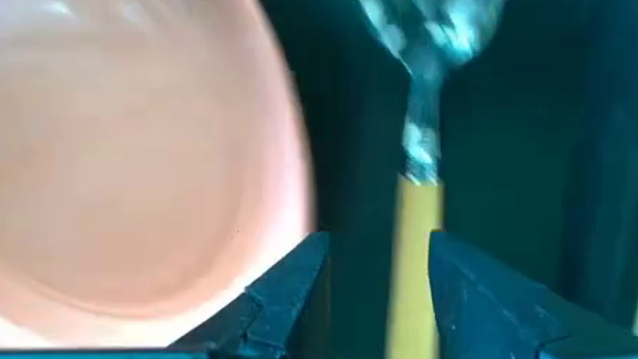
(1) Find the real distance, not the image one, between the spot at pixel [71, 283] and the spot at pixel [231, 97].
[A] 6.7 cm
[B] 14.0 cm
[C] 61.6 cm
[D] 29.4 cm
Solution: B
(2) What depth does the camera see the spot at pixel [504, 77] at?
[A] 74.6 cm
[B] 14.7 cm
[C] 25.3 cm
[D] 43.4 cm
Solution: B
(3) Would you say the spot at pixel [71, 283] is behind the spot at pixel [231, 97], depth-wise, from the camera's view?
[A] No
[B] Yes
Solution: B
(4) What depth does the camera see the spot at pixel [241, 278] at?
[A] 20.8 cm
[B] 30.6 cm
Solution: A
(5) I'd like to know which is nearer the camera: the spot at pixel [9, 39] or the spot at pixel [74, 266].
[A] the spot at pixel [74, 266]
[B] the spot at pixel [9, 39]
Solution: B
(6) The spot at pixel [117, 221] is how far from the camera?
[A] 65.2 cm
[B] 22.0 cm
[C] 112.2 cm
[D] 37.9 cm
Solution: B
